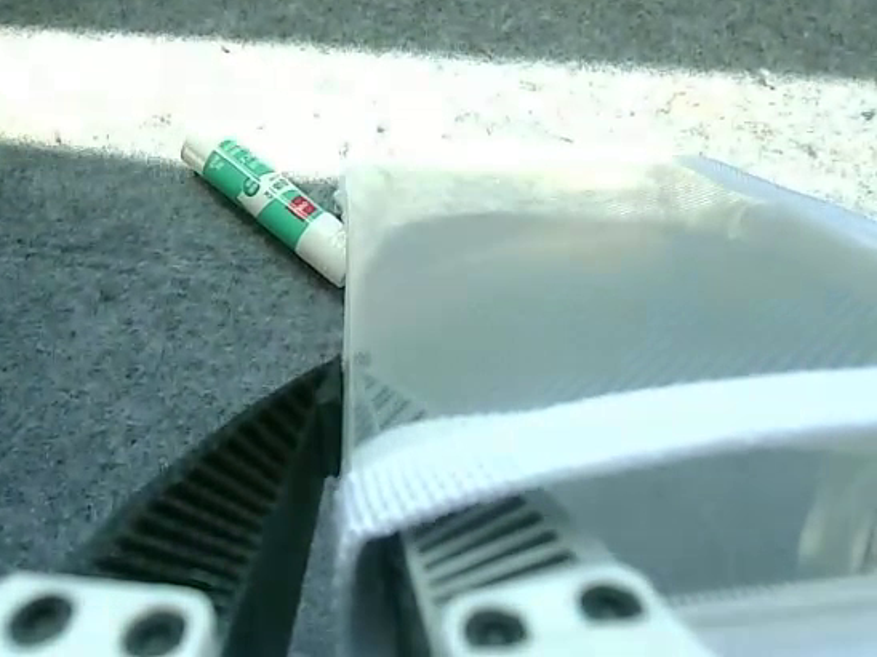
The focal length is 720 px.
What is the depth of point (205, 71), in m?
0.30
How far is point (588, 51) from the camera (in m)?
0.29
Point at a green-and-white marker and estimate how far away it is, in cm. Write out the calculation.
Position in the image: (228, 165)
Edge pixels: (258, 220), (290, 181)
Size in pixels = √((290 - 258)² + (220 - 181)²) = 50 px
Real size ≈ 1.9 cm
Distance from the camera = focal length · real size / size in pixels = 720 · 1.9 / 50 = 27.4 cm
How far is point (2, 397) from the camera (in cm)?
27.4
